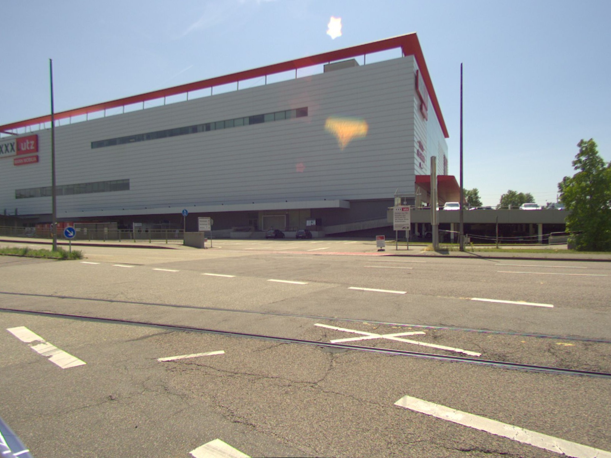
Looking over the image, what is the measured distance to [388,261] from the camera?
16.9 meters

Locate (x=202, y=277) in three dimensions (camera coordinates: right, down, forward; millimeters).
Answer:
(-3138, 1444, 11538)

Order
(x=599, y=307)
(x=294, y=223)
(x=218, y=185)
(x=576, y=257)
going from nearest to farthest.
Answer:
(x=599, y=307)
(x=576, y=257)
(x=294, y=223)
(x=218, y=185)

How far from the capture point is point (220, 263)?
1636cm

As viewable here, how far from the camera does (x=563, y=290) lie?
27.6 ft

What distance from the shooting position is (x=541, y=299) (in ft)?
24.6

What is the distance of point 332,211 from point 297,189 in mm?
7316

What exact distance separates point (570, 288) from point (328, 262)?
9.16 m

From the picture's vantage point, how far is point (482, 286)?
9186 millimetres

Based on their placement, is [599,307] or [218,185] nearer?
[599,307]

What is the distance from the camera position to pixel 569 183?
23.3 metres

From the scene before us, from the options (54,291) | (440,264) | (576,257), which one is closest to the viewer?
(54,291)

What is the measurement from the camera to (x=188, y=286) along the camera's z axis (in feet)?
33.0

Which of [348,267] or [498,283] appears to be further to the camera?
[348,267]

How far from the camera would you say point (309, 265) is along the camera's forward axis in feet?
47.2

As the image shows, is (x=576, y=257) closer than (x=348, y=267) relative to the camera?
No

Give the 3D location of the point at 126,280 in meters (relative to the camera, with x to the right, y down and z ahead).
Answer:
(-5.43, 1.52, 11.38)

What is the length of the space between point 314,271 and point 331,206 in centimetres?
4689

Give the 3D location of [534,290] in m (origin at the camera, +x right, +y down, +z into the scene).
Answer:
(5.00, 1.30, 8.50)

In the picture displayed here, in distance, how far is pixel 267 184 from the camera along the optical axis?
69534 millimetres

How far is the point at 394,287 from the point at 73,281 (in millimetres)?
9583

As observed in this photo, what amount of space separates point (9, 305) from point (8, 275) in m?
6.91

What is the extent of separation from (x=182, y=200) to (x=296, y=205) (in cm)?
2891
